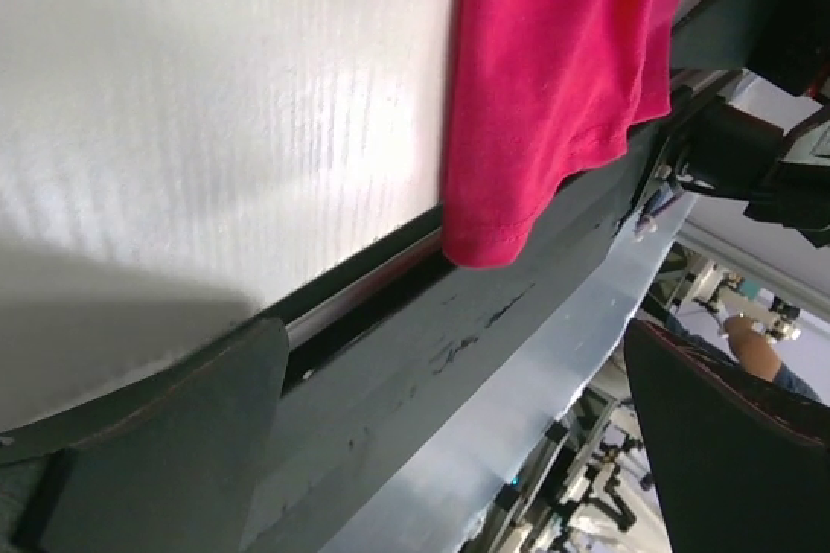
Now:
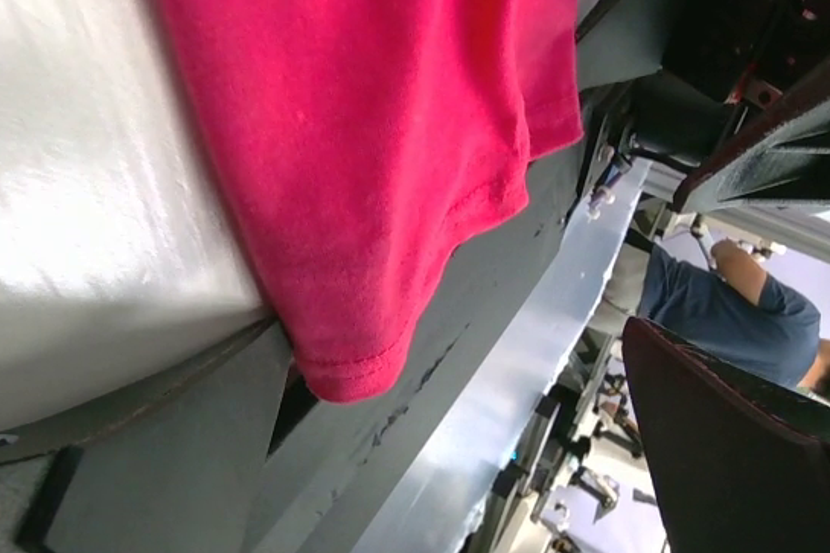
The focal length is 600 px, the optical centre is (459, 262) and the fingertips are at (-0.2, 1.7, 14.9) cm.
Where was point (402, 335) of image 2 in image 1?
[529, 219]
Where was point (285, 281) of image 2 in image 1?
[471, 137]
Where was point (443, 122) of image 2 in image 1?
[587, 58]
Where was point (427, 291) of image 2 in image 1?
[545, 199]
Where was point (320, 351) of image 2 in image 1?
[474, 210]
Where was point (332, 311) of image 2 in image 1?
[494, 172]
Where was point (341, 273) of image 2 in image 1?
[513, 138]
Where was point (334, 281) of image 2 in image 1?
[506, 144]
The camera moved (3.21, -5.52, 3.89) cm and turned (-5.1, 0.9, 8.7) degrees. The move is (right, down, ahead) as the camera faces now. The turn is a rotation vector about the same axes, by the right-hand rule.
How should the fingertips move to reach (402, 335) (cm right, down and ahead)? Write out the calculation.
Same point in image 1: (529, 219)
Lens distortion: small
With the camera's turn undone = (529, 219) rotated by (5.1, -0.9, -8.7) degrees = (509, 156)
Disparity in y = 156 - 335 = -179 px
Pixels from centre = 156 - 262 = -106 px
Depth = (focal length * move down - pixels from centre * move ahead) / disparity = (600 * (-5.52) - (-106) * 3.89) / (-179) = (-3312 - (-412.34)) / (-179) = -2899.66 / (-179) = 16.2 cm
Right of the camera = (x - centre x) * depth / focal length = (402 - 459) * 16.2 / 600 = -1.5 cm
Down from the camera = (y - centre y) * depth / focal length = (335 - 262) * 16.2 / 600 = 2.0 cm
From the fingertips = (right, down, depth) - fingertips = (-1.5, 2.0, 16.2) - (-0.2, 1.7, 14.9) = (-1.3, 0.3, 1.3) cm
Would closing now pinch that exact spot? maybe
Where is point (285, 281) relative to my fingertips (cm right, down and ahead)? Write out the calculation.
Same point in image 1: (471, 137)
Lens distortion: small
With the camera's turn undone = (471, 137) rotated by (5.1, -0.9, -8.7) degrees = (438, 81)
Disparity in y = 81 - 281 = -200 px
Pixels from centre = 81 - 262 = -181 px
Depth = (focal length * move down - pixels from centre * move ahead) / disparity = (600 * (-5.52) - (-181) * 3.89) / (-200) = (-3312 - (-704.09)) / (-200) = -2607.91 / (-200) = 13.0 cm
Right of the camera = (x - centre x) * depth / focal length = (285 - 459) * 13.0 / 600 = -3.8 cm
Down from the camera = (y - centre y) * depth / focal length = (281 - 262) * 13.0 / 600 = 0.4 cm
From the fingertips = (right, down, depth) - fingertips = (-3.8, 0.4, 13.0) - (-0.2, 1.7, 14.9) = (-3.6, -1.3, -1.9) cm
Would closing now pinch that exact spot? no
